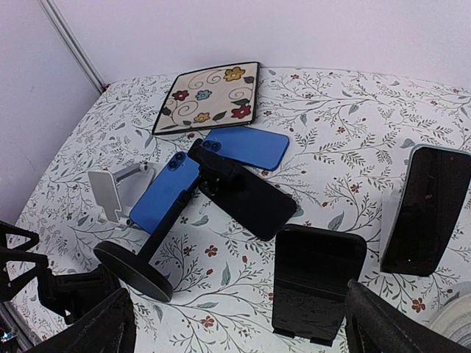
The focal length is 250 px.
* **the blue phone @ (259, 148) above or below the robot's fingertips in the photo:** above
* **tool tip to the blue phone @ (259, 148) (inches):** 12.7
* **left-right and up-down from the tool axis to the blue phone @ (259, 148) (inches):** right 1.5, down 1.8
